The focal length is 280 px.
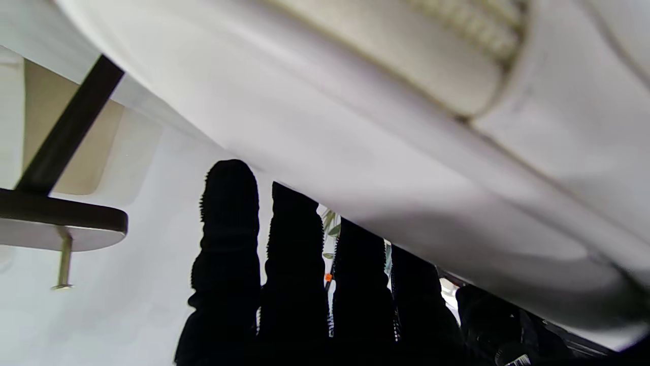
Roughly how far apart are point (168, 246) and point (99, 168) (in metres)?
0.168

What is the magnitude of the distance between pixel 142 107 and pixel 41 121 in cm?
11.2

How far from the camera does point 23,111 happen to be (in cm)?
26.6

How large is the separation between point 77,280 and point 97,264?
0.082 ft

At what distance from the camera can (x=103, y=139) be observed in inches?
13.42

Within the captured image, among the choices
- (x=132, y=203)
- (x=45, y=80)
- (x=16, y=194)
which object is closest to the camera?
(x=16, y=194)

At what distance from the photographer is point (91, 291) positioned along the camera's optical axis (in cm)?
35.5

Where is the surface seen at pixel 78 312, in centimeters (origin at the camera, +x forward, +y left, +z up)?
(34.6, 32.1, -16.7)

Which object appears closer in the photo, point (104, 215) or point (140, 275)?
point (104, 215)

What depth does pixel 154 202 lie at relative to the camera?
1.372 feet

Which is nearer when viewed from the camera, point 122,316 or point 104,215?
point 104,215

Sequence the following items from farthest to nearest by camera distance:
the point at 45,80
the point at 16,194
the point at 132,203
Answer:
the point at 132,203 > the point at 45,80 > the point at 16,194

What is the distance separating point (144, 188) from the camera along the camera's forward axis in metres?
0.402

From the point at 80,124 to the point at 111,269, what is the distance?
301 millimetres

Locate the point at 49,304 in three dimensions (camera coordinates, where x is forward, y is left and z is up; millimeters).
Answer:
(317, 329, -144)

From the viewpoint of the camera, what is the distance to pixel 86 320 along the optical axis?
0.355m

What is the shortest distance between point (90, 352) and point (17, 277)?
0.150 meters

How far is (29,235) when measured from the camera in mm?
159

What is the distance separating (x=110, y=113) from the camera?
34.5 centimetres

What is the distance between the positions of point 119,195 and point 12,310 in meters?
0.153

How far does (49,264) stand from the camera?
0.311m

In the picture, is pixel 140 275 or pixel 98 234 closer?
pixel 98 234

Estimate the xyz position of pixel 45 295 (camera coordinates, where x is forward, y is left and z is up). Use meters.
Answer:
(0.312, 0.328, -0.132)
